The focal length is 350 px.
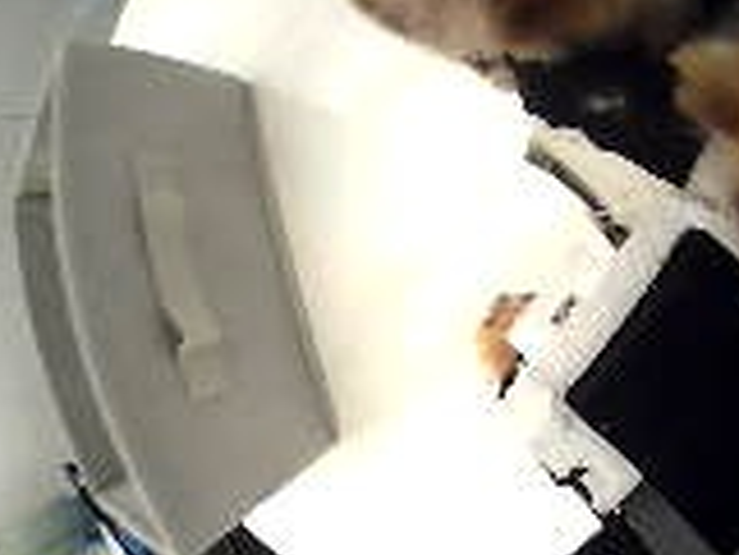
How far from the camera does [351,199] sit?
240mm

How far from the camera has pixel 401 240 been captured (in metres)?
0.222

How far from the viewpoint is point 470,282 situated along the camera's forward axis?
0.200 meters

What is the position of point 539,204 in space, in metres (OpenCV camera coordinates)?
(0.089, -0.043, 0.176)

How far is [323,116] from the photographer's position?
0.812 ft

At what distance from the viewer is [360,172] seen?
0.770 feet

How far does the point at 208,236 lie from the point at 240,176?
59mm

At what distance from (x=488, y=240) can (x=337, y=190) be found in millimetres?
111

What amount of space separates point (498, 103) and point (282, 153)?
16.2cm

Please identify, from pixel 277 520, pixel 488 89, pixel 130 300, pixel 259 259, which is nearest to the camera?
pixel 130 300

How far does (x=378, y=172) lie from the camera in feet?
0.746

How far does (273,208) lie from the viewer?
271 millimetres

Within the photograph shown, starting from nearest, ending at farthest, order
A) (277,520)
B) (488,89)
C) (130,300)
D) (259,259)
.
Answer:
(130,300)
(488,89)
(259,259)
(277,520)

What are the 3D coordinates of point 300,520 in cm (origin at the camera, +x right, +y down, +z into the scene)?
(-8.2, 26.1, 31.4)

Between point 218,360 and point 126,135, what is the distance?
0.148 metres

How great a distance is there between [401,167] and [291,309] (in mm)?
128

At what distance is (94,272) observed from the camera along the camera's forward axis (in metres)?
0.152

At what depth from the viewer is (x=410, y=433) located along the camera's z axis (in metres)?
0.230

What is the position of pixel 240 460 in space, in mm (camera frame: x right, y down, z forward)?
(-83, 109, 187)

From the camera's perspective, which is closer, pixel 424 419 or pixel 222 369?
pixel 222 369

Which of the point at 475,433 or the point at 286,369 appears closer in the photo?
the point at 475,433

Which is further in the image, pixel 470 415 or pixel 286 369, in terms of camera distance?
pixel 286 369

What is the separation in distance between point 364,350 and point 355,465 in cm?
10.6
